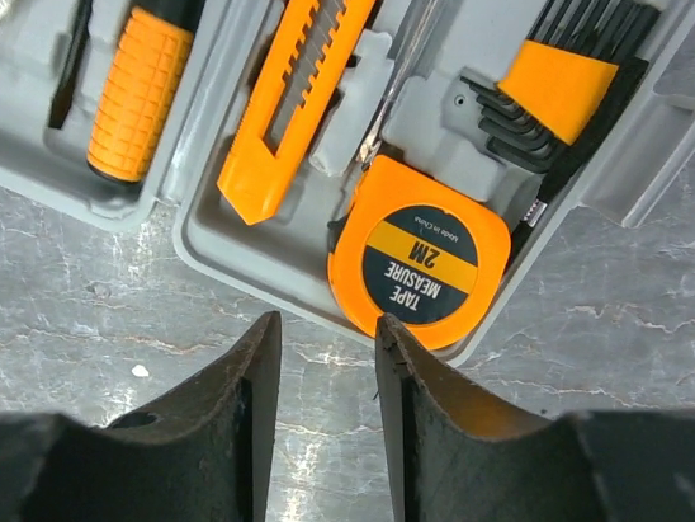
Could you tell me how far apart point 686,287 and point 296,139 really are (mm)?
approx. 174 millimetres

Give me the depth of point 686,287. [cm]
approx. 21.0 centimetres

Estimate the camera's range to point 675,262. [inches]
approx. 8.1 inches

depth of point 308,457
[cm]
approx. 23.8 centimetres

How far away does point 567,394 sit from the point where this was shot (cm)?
approx. 22.8 centimetres

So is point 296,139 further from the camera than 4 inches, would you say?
yes

